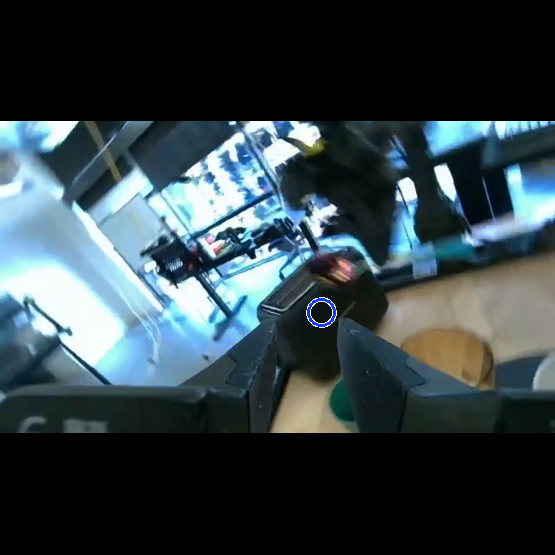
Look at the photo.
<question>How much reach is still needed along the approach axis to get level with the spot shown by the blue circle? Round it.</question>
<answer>Approximately 36 cm.</answer>
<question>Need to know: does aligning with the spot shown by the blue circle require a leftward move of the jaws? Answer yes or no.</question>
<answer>No.</answer>
